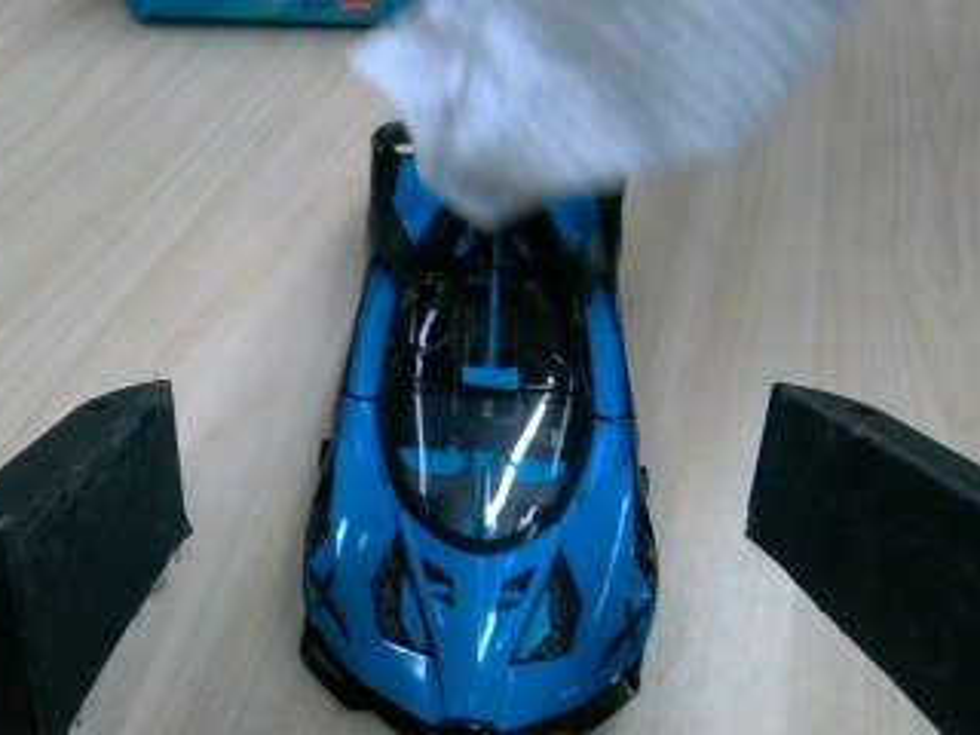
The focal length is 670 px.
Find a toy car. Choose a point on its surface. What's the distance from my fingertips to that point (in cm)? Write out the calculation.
Where the fingertips would meet: pixel (463, 412), depth ≈ 11.4 cm
Toy car: pixel (482, 543), depth ≈ 12.9 cm
Forward = object depth - fingertip depth = 12.9 - 11.4 = 1.5 cm
Right of the fingertips ≈ 0.5 cm
Down from the fingertips ≈ 2.6 cm
Straight-line distance = √(forward² + right² + down²) = √(1.5² + 0.5² + 2.6²) = 3.0 cm
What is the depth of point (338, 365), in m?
0.177
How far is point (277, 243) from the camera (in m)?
0.203
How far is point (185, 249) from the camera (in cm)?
20.2
